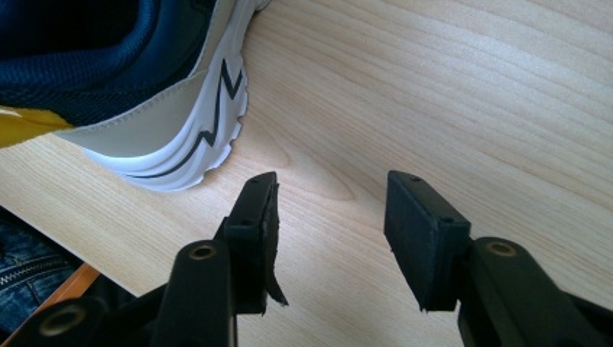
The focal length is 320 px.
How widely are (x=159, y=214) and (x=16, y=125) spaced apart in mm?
105

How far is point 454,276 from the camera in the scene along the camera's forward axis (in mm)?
73

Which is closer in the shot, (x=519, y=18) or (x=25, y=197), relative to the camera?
(x=519, y=18)

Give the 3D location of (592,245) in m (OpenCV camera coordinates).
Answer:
(0.137, 0.034, 0.149)

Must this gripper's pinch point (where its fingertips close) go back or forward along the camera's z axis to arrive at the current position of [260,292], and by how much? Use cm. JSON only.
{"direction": "back", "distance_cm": 3.6}

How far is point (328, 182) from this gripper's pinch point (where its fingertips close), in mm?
56

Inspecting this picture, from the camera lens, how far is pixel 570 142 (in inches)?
5.88

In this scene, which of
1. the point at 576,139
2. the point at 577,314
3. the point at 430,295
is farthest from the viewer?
the point at 576,139

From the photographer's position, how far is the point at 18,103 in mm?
85

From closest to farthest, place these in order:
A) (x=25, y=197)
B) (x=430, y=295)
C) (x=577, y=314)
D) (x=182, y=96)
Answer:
(x=577, y=314), (x=430, y=295), (x=182, y=96), (x=25, y=197)

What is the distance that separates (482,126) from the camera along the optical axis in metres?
0.155

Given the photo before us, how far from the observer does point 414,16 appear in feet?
0.523

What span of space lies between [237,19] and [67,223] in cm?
16.6

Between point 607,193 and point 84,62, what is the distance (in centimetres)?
21.7

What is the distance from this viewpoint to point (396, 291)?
0.165 meters

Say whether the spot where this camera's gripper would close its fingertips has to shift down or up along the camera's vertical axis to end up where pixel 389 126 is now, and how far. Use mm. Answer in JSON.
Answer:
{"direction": "up", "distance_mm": 31}

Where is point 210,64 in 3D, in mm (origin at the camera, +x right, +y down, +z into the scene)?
(-41, -47, 136)

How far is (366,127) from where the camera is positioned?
16.5 centimetres

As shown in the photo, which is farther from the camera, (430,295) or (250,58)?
(250,58)

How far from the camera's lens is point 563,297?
0.055 metres

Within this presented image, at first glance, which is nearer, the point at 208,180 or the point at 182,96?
the point at 182,96

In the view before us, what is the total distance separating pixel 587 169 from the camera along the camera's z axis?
148 mm

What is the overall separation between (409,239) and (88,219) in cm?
19.8

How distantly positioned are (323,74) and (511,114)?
96 mm

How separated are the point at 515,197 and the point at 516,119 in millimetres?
38

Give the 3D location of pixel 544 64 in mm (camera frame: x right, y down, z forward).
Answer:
(115, -52, 150)

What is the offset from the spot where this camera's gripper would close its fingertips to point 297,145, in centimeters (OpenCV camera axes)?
(-1.4, -2.2, 5.9)
